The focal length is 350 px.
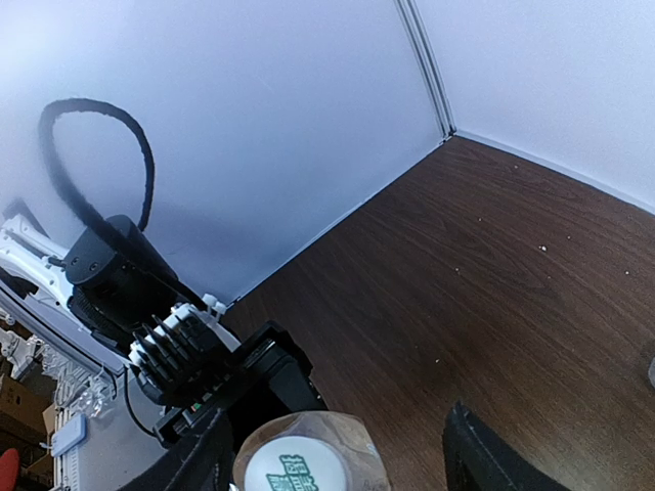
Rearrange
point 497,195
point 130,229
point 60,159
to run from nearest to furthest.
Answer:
point 130,229 → point 60,159 → point 497,195

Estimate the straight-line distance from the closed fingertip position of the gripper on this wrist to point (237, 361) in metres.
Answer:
0.10

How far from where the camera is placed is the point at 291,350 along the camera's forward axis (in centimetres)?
19.1

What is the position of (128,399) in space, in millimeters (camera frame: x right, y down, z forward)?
(-426, 325, 588)

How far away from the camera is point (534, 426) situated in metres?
0.31

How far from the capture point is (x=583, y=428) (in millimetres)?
278

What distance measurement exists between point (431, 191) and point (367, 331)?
31.3cm

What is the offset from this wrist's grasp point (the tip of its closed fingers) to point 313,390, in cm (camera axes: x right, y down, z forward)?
(-1.2, 2.2, 7.8)

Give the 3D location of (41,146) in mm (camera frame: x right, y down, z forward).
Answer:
(-480, -159, 416)

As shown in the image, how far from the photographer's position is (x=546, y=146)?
0.56 meters

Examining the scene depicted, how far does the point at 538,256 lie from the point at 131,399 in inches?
31.86

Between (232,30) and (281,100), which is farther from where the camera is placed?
(281,100)

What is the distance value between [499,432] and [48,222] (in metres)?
0.75

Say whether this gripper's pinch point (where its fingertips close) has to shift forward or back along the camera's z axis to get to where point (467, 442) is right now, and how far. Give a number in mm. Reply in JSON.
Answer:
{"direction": "back", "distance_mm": 19}

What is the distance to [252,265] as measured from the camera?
2.339 ft

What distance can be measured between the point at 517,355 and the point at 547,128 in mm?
420

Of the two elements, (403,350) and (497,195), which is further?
(497,195)

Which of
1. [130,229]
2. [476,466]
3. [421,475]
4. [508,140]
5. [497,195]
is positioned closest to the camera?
[476,466]

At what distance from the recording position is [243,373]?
0.17 metres

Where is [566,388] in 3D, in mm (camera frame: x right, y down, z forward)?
(274, 170, 319)

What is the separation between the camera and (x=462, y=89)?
672 mm

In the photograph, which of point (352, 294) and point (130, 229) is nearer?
point (130, 229)

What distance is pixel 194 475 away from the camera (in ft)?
0.21

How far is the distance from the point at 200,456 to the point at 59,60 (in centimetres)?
60.7

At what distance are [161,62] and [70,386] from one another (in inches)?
33.04

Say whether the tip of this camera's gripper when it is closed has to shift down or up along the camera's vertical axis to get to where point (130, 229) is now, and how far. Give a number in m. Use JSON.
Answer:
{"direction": "up", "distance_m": 0.063}

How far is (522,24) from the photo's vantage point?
0.43 metres
